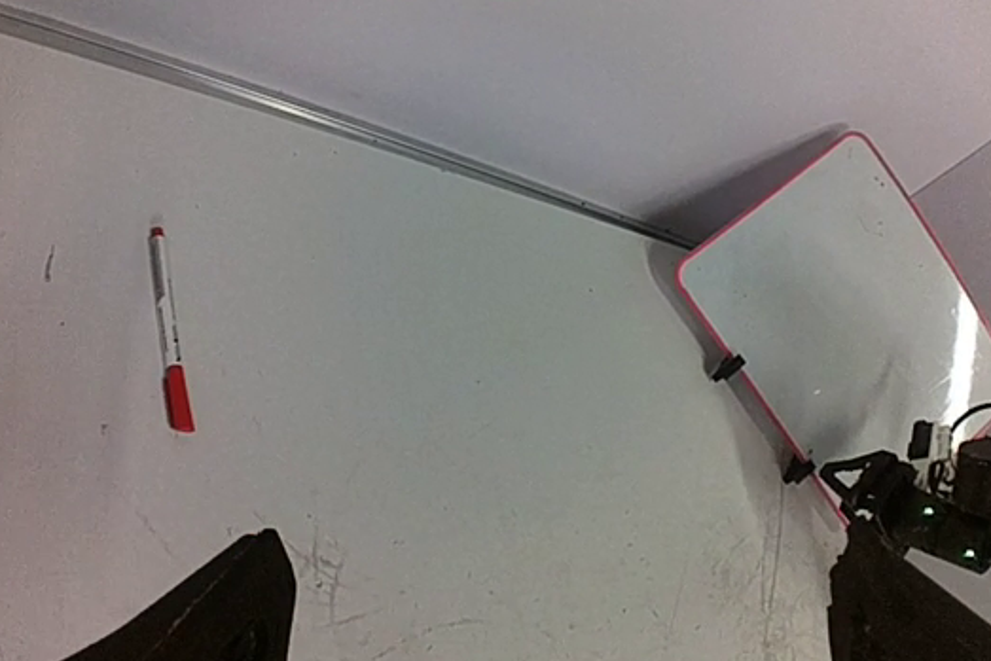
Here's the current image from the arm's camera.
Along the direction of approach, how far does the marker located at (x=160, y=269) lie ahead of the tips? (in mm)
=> In the gripper's forward direction, the gap from the tips to the marker located at (x=160, y=269) measures 263 mm.
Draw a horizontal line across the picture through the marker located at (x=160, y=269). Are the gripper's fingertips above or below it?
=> In the picture, the gripper's fingertips are below the marker located at (x=160, y=269).
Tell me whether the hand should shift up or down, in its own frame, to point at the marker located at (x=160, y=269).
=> In gripper coordinates, pointing straight at the marker located at (x=160, y=269) requires the gripper to move down.
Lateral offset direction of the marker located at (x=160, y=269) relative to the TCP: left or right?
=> To grasp the marker located at (x=160, y=269), the jaws have to slide left.
